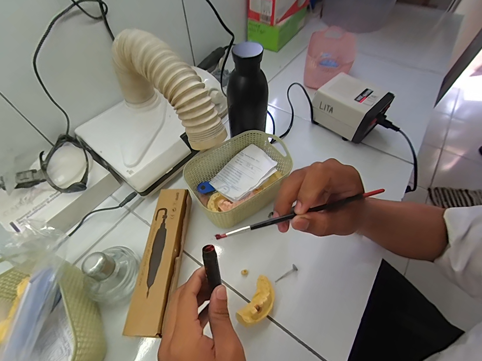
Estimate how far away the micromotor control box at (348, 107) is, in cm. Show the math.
Edges: (316, 90), (377, 123)
True size across the view ≈ 15.3 cm
Apparent size = √((377 − 316)² + (123 − 90)²) = 69 px
Focal length ≈ 220 px
Distance from the camera = focal length × true size ÷ apparent size = 220 × 15.3 ÷ 69 = 48.8 cm
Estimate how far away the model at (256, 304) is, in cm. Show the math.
Edges: (270, 282), (243, 325)
True size across the view ≈ 7.2 cm
Apparent size = √((270 − 243)² + (325 − 282)²) = 51 px
Distance from the camera = focal length × true size ÷ apparent size = 220 × 7.2 ÷ 51 = 31.1 cm
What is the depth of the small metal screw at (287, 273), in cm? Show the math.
Edges: (275, 283), (295, 264)
True size across the view ≈ 4.2 cm
Apparent size = √((295 − 275)² + (283 − 264)²) = 28 px
Distance from the camera = focal length × true size ÷ apparent size = 220 × 4.2 ÷ 28 = 33.0 cm
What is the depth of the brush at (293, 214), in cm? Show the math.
Edges: (215, 236), (385, 190)
True size across the view ≈ 17.2 cm
Apparent size = √((385 − 215)² + (236 − 190)²) = 176 px
Distance from the camera = focal length × true size ÷ apparent size = 220 × 17.2 ÷ 176 = 21.5 cm
